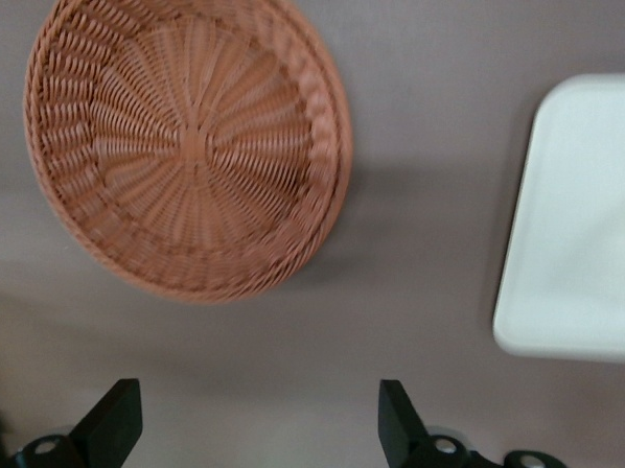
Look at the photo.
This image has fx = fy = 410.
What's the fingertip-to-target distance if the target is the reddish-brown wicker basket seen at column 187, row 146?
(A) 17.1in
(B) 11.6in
(B)

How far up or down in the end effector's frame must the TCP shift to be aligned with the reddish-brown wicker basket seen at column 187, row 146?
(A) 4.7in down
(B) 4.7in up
(B)

